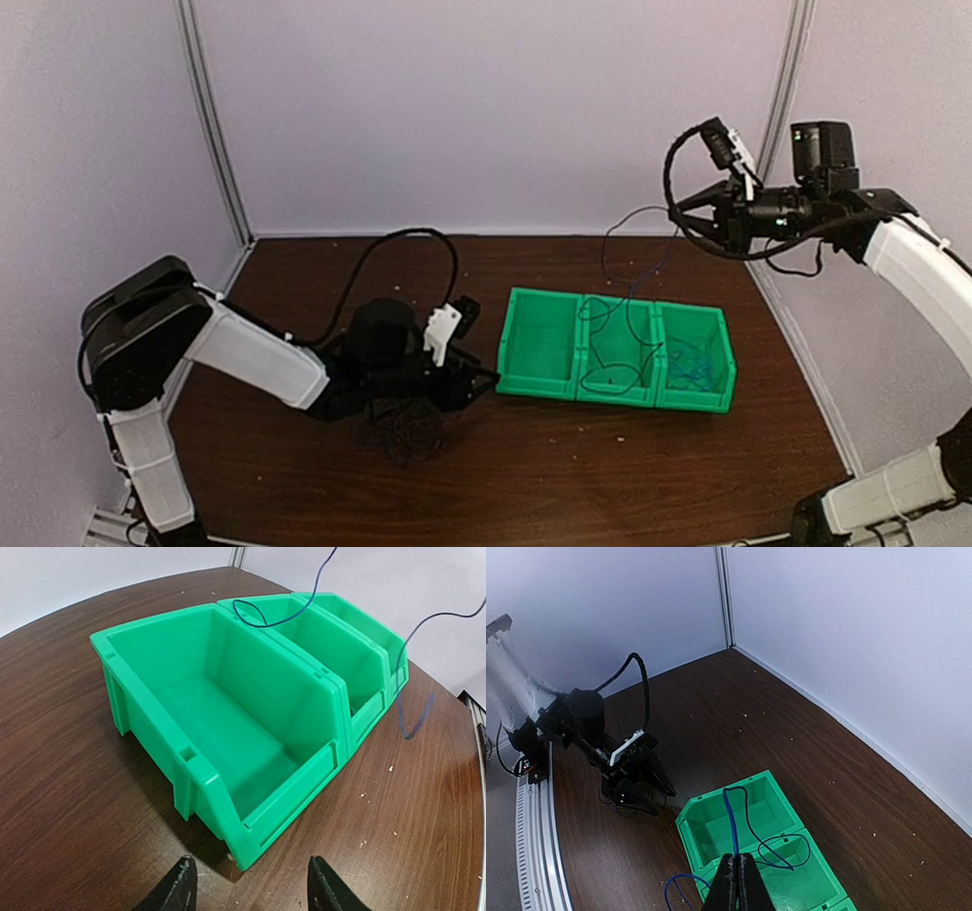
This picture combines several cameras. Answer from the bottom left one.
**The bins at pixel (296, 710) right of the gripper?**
Yes.

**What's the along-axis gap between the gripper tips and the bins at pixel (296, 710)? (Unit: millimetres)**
The approach depth from the fingertips to the bins at pixel (296, 710) is about 127 mm.

